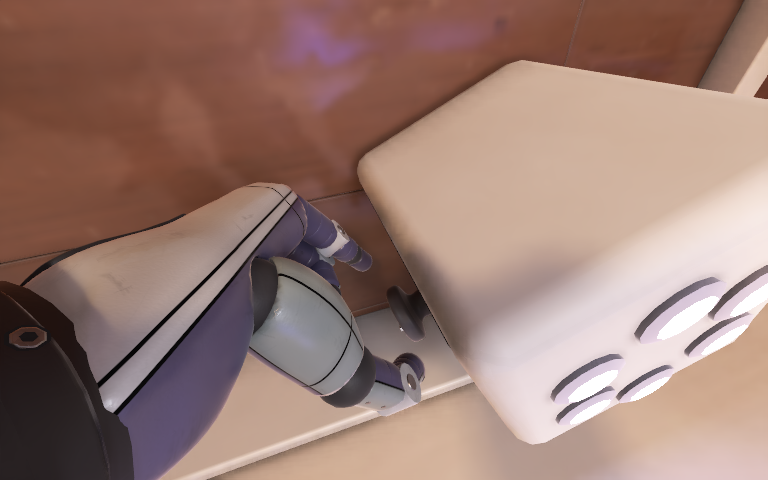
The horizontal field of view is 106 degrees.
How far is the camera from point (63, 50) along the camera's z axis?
0.451 feet

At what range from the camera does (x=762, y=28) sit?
22.4cm

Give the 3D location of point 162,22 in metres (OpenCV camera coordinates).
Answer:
(-0.108, -0.106, 0.142)

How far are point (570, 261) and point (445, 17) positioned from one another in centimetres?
16.8

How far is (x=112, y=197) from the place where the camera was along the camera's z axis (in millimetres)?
179

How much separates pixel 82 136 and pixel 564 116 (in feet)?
0.814

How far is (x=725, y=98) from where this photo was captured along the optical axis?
0.336ft

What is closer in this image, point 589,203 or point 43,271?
point 43,271

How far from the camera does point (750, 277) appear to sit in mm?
97

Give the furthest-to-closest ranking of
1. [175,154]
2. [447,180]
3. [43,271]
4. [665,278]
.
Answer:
[175,154] → [447,180] → [665,278] → [43,271]

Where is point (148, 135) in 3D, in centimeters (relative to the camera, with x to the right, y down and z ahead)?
(-13.5, -6.0, 16.6)

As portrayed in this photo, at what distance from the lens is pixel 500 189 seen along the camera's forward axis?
12.1 cm

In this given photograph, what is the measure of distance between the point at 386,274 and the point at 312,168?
13.2 cm

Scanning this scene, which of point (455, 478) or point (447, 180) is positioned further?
point (455, 478)

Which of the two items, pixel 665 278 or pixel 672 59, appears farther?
pixel 672 59

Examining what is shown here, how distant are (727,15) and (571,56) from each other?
14.7cm

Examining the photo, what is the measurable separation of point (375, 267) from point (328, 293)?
19.3 centimetres

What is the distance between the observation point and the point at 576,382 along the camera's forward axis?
101 millimetres

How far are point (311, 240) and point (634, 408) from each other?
29.4 cm

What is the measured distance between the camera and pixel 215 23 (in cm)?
14.8

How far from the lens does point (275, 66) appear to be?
0.165 meters

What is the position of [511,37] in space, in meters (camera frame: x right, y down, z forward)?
(0.085, -0.136, 0.194)

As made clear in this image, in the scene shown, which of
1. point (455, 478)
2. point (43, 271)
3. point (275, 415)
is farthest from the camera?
point (275, 415)
